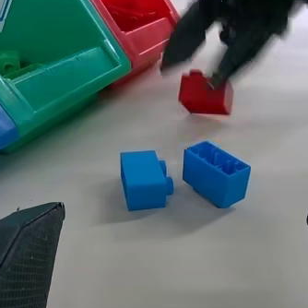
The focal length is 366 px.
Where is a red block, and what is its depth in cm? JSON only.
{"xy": [205, 93], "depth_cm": 25.9}
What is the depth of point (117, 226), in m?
0.18
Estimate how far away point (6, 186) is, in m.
0.20
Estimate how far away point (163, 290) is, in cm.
14.4
